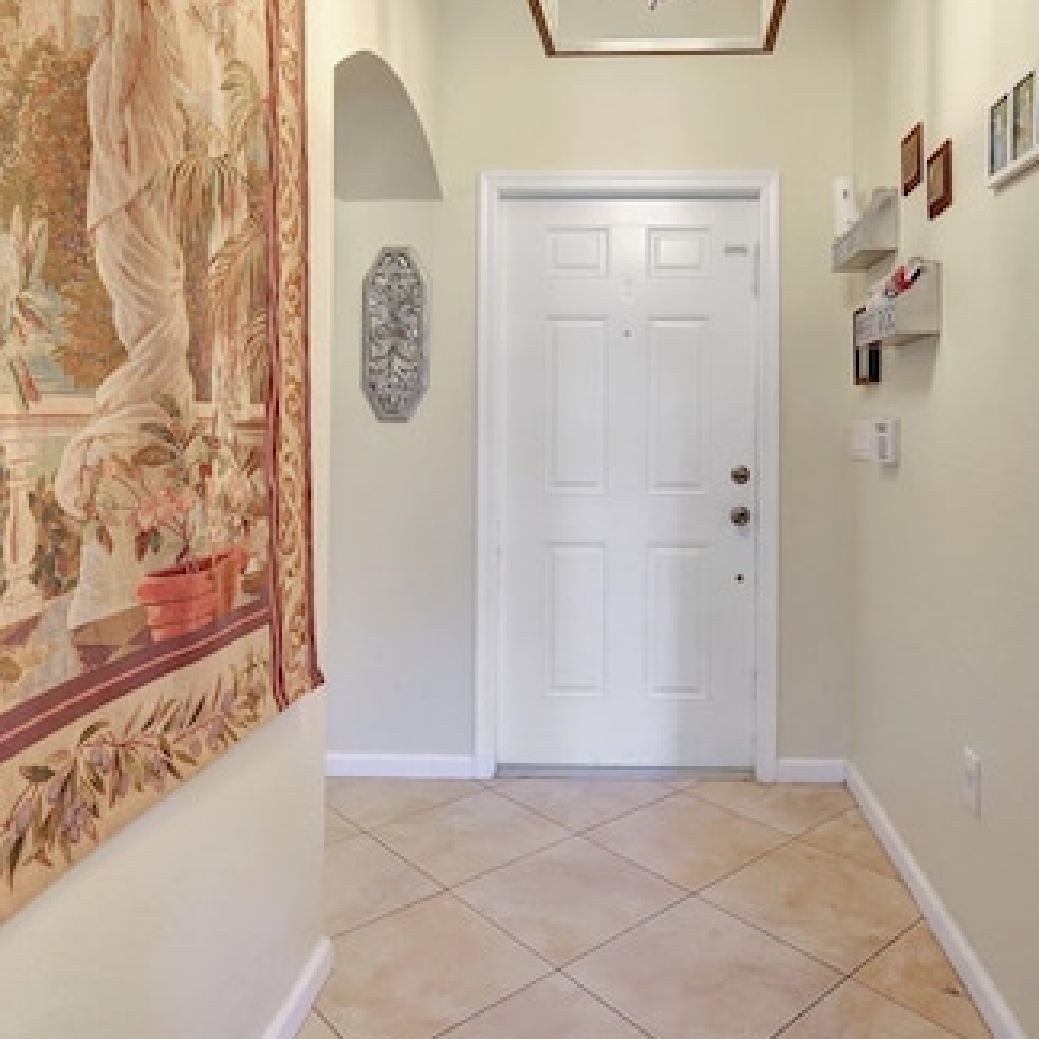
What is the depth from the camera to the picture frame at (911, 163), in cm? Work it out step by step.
Edges: (912, 125), (911, 193)
True size across the line of sight ≈ 17.6 cm
Size in pixels = √((912 − 911)² + (193 − 125)²) = 68 px
Focal length ≈ 790 px
Distance from the camera = focal length × true size ÷ size in pixels = 790 × 17.6 ÷ 68 = 204.5 cm
